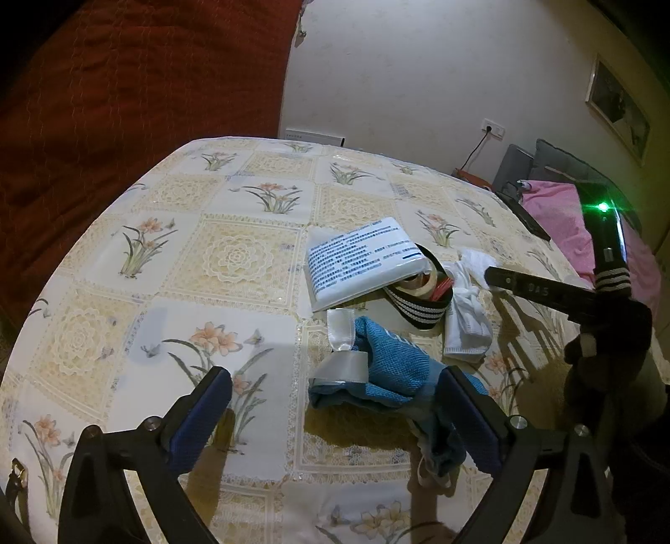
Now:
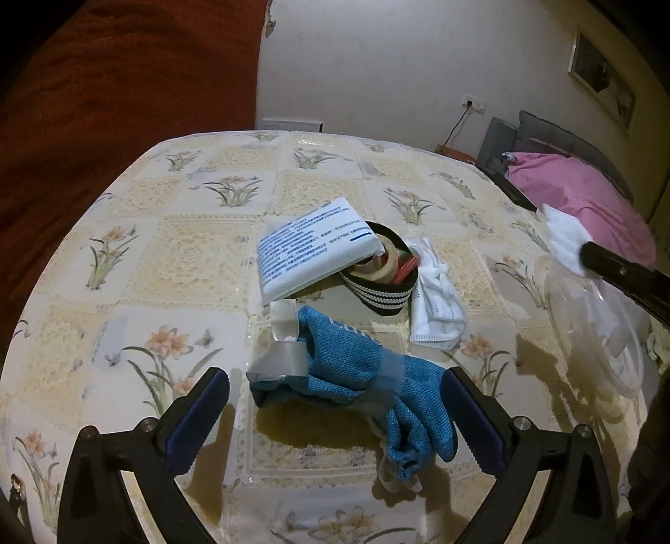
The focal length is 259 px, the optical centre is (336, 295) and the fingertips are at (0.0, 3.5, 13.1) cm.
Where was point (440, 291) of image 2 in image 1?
[471, 310]
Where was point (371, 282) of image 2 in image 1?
[414, 297]
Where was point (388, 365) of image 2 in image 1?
[434, 375]
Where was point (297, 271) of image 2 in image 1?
[350, 282]
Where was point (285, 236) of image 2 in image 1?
[338, 248]
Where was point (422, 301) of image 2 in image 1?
[455, 318]
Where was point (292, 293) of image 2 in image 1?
[342, 302]
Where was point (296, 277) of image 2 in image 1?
[349, 288]
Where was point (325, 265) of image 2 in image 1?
[377, 279]
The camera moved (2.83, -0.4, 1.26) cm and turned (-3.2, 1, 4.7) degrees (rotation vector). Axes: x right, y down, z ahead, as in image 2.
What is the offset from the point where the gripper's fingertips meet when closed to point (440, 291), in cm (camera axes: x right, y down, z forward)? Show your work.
Match in image 1: (471, 310)
Lens distortion: too large to triangulate
Depth by eye ≈ 16.2 cm
Right of the camera ≈ 6.9 cm
Down from the camera ≈ -0.2 cm
From the fingertips = (right, down, depth) − fingertips = (6.9, -0.2, 16.2) − (0.0, 3.5, 13.1) = (6.9, -3.7, 3.1) cm
Between the fingers? no
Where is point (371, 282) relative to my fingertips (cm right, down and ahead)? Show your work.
Match in image 1: (414, 297)
Lens distortion: small
Without the rotation = (414, 297) rotated by (3.2, -1, -4.7) degrees = (409, 276)
Shift in x = 409 − 371 = 38 px
Pixels from centre = 409 − 336 = 73 px
Depth = (focal length × move right − pixels from centre × move ahead) ÷ shift = (259 × 2.83 − 73 × 1.26) ÷ 38 = (732.97 − 91.98) ÷ 38 = 640.99 ÷ 38 = 16.9 cm
Right of the camera = (x − centre x) × depth ÷ focal length = (371 − 336) × 16.9 ÷ 259 = 2.3 cm
Down from the camera = (y − centre y) × depth ÷ focal length = (282 − 295) × 16.9 ÷ 259 = -0.8 cm
From the fingertips = (right, down, depth) − fingertips = (2.3, -0.8, 16.9) − (0.0, 3.5, 13.1) = (2.3, -4.3, 3.8) cm
Between the fingers? no
